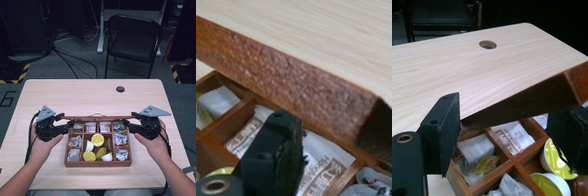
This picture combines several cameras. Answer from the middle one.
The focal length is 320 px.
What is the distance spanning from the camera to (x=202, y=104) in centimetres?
31.7

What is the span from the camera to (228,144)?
0.296m

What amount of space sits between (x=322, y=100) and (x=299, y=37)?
0.415m

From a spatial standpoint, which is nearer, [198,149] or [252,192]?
[252,192]

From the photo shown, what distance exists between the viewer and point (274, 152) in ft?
0.243

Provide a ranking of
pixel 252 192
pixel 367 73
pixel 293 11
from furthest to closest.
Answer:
pixel 293 11, pixel 367 73, pixel 252 192

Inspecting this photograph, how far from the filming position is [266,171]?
0.071 metres

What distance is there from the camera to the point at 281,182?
74 mm

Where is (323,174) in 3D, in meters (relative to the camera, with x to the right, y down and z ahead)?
(0.024, 0.060, 0.245)

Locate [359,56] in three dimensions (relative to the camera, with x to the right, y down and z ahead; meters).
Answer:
(0.087, -0.056, 0.418)

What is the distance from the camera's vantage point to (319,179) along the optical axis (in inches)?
9.55

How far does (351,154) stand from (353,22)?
29.2 centimetres

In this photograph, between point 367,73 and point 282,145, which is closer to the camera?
point 282,145

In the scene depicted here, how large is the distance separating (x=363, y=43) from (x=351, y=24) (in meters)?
0.055

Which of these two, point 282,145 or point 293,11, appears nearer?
point 282,145

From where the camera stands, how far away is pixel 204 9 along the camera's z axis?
0.572 meters

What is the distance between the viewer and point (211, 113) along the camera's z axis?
1.016 ft

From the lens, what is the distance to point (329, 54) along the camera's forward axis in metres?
0.429

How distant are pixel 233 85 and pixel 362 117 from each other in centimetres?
27.9

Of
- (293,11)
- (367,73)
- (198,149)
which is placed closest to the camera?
(198,149)

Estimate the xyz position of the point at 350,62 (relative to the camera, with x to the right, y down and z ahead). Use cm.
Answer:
(7.4, -4.7, 41.0)

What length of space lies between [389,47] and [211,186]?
1.289 ft
